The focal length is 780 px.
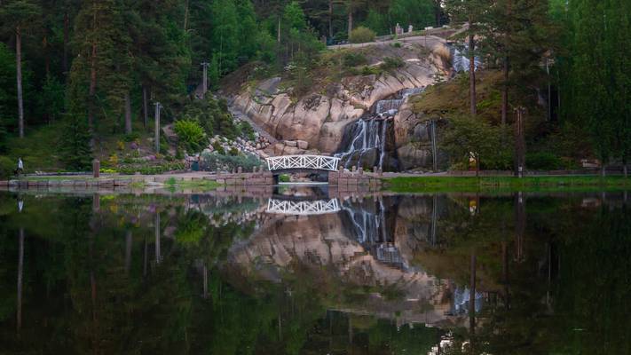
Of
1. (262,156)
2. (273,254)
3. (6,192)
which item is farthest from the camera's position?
(262,156)

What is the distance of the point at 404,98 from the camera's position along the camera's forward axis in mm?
71312

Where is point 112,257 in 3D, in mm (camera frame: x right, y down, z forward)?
(-4845, 1915, 18641)

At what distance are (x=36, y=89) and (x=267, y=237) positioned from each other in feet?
175

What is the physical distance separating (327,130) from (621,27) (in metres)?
29.4

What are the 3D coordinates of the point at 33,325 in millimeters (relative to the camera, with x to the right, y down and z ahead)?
(-4187, 2192, 11602)

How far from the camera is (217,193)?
49.8m

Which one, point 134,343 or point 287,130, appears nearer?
point 134,343

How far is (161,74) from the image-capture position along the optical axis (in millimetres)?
64625

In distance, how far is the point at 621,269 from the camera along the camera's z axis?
53.2ft

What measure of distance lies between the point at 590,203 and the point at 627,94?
18.0 m

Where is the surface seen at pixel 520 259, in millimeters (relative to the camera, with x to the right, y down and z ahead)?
(4674, 1872, 17828)

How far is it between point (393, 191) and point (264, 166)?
16.1 meters

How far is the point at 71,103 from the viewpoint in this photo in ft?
190

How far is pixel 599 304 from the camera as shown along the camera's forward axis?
12820mm

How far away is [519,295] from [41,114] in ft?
200

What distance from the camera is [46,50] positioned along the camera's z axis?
70.9 metres

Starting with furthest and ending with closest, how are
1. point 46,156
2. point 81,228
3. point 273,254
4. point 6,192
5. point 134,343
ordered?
point 46,156
point 6,192
point 81,228
point 273,254
point 134,343

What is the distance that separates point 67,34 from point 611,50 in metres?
45.9

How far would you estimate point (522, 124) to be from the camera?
5253 cm

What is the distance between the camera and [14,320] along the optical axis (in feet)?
39.0

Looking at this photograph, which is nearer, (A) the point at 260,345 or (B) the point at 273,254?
(A) the point at 260,345

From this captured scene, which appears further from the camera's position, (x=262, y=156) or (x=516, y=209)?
(x=262, y=156)
